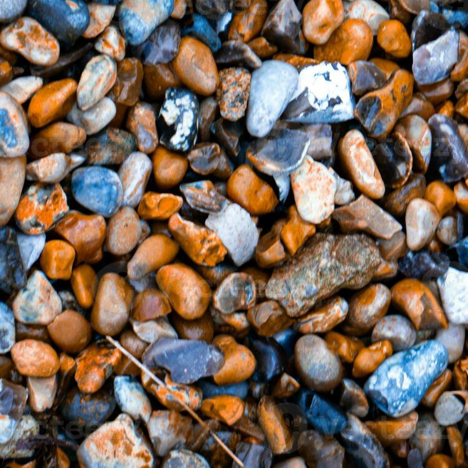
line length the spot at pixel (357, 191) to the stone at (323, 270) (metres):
0.04
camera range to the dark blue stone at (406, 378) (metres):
0.53
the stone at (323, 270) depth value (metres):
0.53
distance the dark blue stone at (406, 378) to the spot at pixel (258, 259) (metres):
0.08
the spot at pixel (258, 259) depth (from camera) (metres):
0.55
